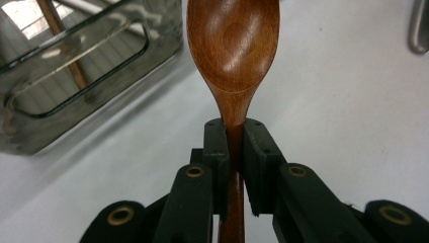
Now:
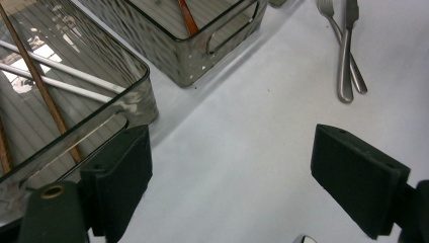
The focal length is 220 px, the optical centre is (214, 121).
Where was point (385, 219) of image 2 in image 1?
on the gripper
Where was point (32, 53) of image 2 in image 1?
out of view
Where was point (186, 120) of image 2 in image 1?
hidden
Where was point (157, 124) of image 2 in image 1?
[181, 56]
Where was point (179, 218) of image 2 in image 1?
hidden
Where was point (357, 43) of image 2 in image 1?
out of view
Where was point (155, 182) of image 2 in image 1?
[175, 126]
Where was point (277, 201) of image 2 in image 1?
[321, 163]
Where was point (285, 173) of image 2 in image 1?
[334, 131]
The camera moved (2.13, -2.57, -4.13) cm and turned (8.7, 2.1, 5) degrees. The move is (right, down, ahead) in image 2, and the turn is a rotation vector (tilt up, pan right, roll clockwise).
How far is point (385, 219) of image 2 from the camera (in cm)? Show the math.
In image 1: it moves with the camera, so can't triangulate
Depth by eye: about 6.7 cm
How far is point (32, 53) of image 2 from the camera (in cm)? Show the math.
In image 1: out of view, so can't triangulate
Depth by eye: about 24.8 cm
